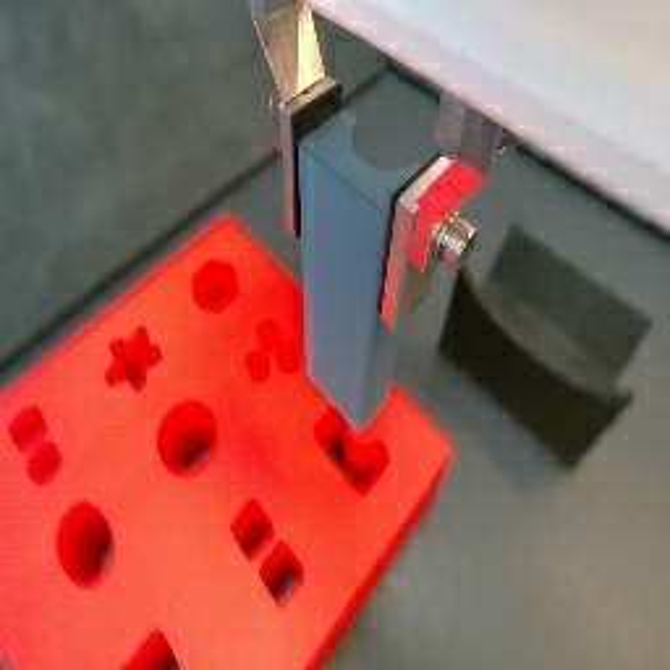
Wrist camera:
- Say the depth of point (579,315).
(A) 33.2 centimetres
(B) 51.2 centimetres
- A
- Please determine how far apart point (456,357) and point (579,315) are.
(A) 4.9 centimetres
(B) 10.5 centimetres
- B
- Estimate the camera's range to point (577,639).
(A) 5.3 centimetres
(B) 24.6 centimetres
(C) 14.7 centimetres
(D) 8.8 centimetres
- B
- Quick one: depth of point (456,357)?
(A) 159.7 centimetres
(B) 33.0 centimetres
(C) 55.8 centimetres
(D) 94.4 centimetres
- B
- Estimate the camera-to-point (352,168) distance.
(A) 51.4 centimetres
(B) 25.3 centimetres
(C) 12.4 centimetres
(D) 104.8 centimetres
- C
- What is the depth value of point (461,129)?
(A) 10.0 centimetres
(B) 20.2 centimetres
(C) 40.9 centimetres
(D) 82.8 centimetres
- A
